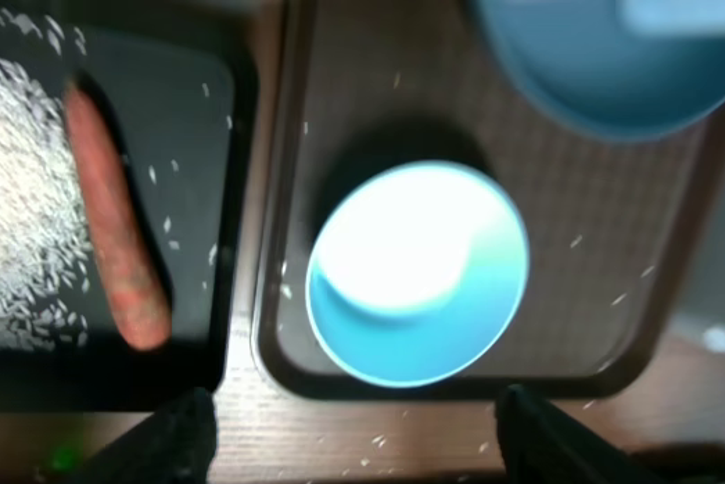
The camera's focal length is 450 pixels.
Which gripper side, right or left, should face the carrot for a sideways push, as the camera sees it? Left.
Would you need to subtract from the carrot's x-coordinate to reach the centre's x? No.
